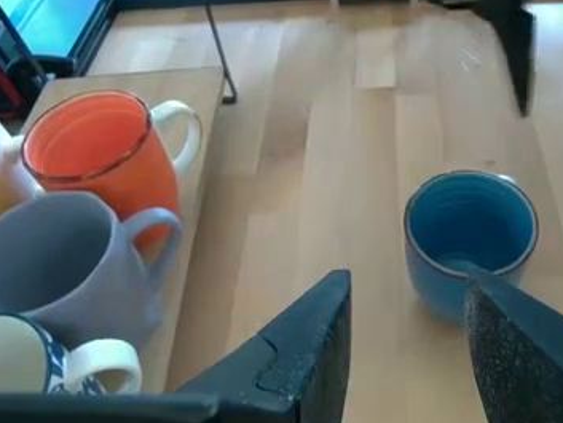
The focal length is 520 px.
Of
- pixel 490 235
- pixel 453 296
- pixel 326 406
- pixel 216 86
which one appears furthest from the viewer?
pixel 216 86

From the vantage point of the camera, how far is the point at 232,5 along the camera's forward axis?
0.72 metres

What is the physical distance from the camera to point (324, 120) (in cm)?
55.5

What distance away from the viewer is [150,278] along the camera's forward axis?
0.37 metres

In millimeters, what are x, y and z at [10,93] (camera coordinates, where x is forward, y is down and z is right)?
(1948, -416, -938)

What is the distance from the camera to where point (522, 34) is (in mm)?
318

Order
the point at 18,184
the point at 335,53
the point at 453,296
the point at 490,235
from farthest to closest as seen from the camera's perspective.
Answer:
1. the point at 335,53
2. the point at 18,184
3. the point at 490,235
4. the point at 453,296

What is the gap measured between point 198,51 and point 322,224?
323 millimetres

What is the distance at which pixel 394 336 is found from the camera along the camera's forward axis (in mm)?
397

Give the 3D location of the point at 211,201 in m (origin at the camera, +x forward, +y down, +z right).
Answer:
(0.515, -0.010, -0.066)

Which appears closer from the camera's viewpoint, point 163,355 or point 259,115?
point 163,355

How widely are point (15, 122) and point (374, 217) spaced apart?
6.315 ft

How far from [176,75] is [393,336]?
35.6cm

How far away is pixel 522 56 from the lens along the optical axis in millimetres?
319

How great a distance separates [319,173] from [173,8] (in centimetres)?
38.6

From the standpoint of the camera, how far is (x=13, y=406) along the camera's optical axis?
0.04 m

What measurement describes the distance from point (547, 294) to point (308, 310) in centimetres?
37.5

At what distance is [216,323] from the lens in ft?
1.43

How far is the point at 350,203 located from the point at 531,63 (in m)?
0.21

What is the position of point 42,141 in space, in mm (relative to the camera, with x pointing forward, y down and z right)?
(387, -50, -165)

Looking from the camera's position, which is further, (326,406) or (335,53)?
(335,53)

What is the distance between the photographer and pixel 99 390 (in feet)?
0.97

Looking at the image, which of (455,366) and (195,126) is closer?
(455,366)
